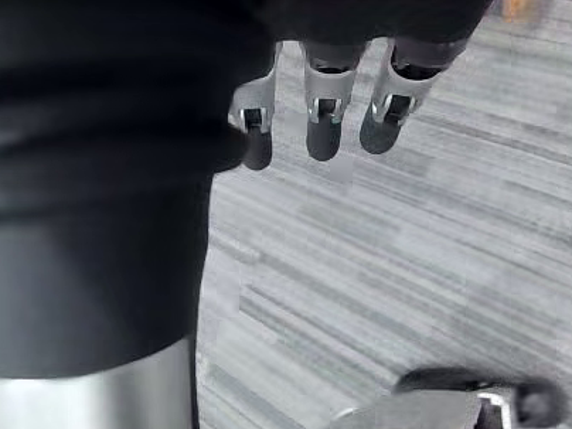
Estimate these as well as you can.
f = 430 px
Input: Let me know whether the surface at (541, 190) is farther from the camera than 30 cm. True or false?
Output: True
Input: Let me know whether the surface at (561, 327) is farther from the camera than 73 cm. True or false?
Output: False
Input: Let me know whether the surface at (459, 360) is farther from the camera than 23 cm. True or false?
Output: True
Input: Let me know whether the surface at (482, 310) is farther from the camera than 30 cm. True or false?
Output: True
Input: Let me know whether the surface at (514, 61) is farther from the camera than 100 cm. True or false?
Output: False
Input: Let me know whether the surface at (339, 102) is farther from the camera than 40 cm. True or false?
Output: False
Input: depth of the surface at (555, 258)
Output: About 55.4 cm
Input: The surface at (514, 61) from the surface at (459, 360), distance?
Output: About 42.5 cm
